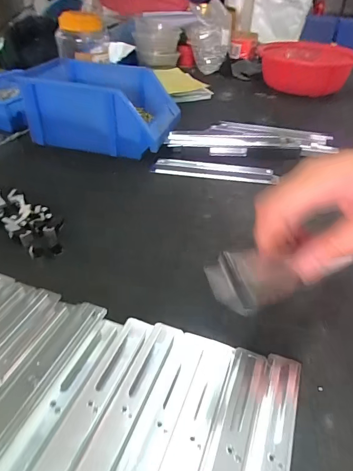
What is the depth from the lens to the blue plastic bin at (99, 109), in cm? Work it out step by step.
Edges: (22, 100), (180, 116)
Actual span parallel to the image plane ≈ 28.3 cm
Apparent span = √((180 − 22)² + (116 − 100)²) = 159 px
Focal length ≈ 350 px
Distance = focal length × actual span / apparent span = 350 × 28.3 / 159 = 62.3 cm
